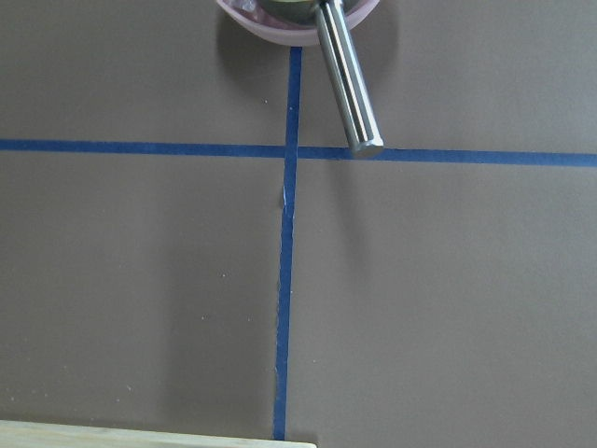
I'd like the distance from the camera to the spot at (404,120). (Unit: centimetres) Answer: The depth is 34.9 centimetres.
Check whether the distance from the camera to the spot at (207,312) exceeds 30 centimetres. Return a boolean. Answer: true
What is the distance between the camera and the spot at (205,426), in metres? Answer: It's 0.354 metres away.
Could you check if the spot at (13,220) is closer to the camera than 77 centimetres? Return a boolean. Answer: true
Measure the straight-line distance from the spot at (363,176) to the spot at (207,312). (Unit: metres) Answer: ~0.170 metres
